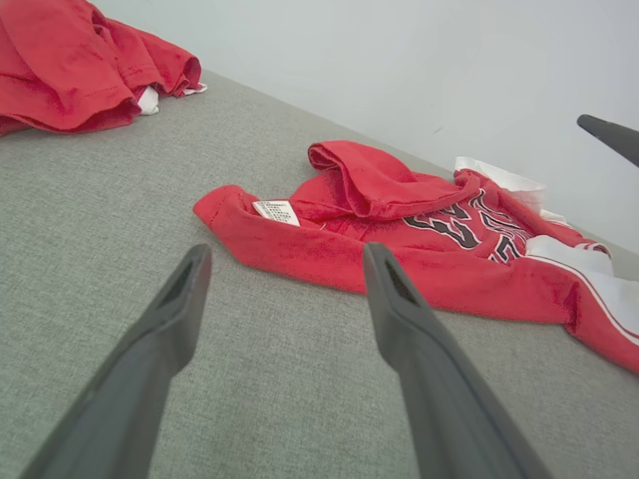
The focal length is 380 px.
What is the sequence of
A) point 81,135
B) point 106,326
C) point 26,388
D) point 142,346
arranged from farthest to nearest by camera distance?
point 81,135
point 106,326
point 26,388
point 142,346

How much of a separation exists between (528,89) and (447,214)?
1.534 ft

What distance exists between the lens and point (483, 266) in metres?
0.277

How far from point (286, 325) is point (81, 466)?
156 mm

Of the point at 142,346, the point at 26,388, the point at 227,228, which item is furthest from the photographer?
the point at 227,228

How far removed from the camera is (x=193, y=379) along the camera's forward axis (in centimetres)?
17.0

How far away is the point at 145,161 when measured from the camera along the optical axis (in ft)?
0.835

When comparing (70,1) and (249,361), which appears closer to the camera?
(249,361)

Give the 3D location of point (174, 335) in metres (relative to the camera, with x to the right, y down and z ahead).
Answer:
(-0.030, 0.020, 0.077)

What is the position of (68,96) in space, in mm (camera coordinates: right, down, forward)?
(-172, -99, 242)

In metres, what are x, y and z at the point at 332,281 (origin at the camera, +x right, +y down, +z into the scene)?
(0.007, 0.025, 0.227)

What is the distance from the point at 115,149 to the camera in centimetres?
25.2

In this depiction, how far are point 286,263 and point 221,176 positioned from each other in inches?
3.84

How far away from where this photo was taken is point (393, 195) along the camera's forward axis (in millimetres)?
295

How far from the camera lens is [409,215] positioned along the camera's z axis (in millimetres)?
306

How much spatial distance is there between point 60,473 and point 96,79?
0.940 ft

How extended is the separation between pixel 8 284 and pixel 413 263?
0.758 ft

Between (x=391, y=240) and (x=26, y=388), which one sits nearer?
(x=26, y=388)

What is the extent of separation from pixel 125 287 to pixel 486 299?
0.746 feet

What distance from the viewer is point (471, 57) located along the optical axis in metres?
0.655

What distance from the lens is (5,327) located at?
0.152 meters

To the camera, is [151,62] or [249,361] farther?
[151,62]

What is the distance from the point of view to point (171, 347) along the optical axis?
3.01 inches
